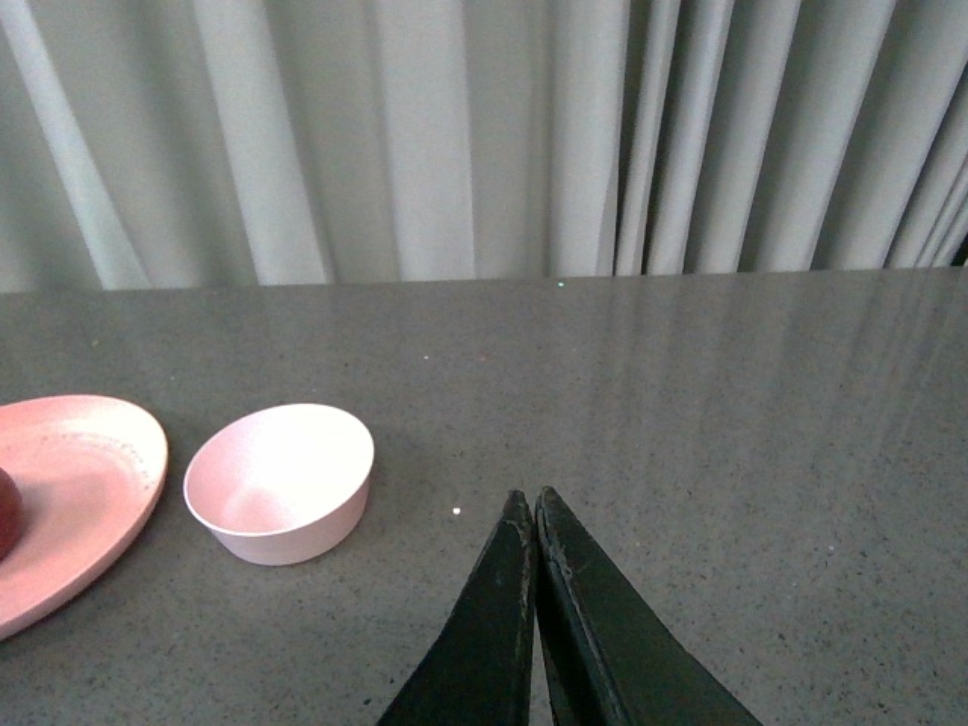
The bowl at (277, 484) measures 11.8 cm across.
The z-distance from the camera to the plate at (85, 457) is 45.1 cm.
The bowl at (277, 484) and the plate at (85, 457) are 15.9 cm apart.
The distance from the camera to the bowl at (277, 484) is 42.4 cm.
